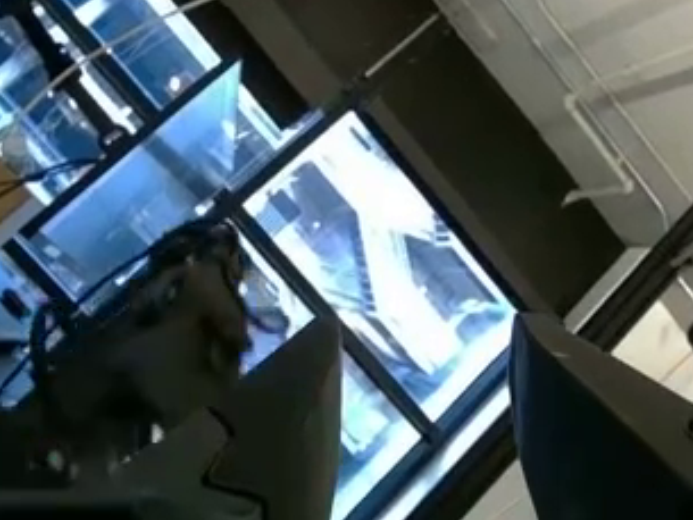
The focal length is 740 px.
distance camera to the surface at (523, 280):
3732 millimeters.
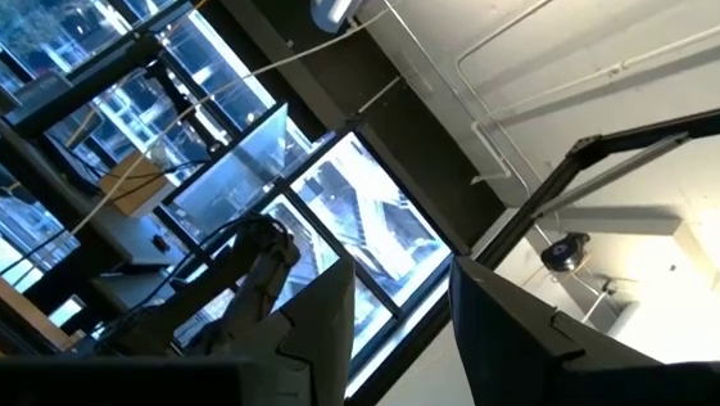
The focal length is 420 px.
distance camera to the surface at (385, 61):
3658 millimeters.
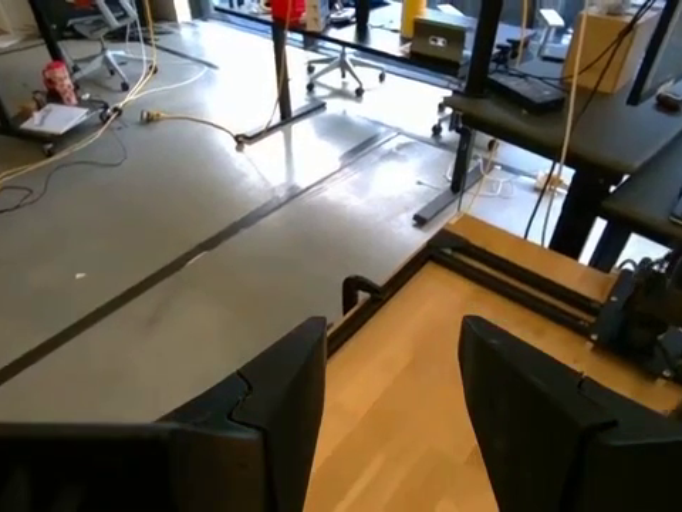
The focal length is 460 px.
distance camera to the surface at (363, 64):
3997 millimeters.
